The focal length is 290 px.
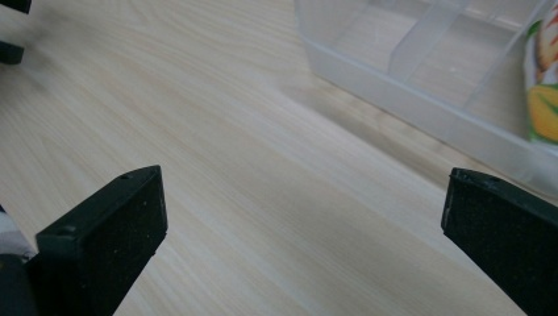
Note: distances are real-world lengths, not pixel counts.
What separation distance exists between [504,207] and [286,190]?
0.160 metres

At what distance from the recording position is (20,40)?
382 mm

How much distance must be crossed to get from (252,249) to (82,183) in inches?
6.96

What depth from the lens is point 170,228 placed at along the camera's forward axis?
0.228m

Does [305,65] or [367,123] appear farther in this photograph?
[305,65]

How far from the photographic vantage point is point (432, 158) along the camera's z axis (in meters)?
0.209

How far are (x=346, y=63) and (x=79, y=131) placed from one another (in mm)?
270

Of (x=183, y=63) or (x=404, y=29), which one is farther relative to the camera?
(x=183, y=63)

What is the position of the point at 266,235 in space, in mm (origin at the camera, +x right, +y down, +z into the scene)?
(-9, 57, 211)

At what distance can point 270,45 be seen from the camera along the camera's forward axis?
0.939 ft

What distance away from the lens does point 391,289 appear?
0.595 ft

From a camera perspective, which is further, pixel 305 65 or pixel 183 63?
pixel 183 63

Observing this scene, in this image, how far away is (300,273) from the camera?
0.196m

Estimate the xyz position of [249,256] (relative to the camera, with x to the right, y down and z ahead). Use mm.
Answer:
(-21, 71, 207)

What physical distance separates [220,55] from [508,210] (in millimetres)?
279

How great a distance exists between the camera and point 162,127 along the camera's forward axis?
27.1cm

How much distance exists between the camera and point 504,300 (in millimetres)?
168

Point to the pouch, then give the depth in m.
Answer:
(542, 92), 0.181 m
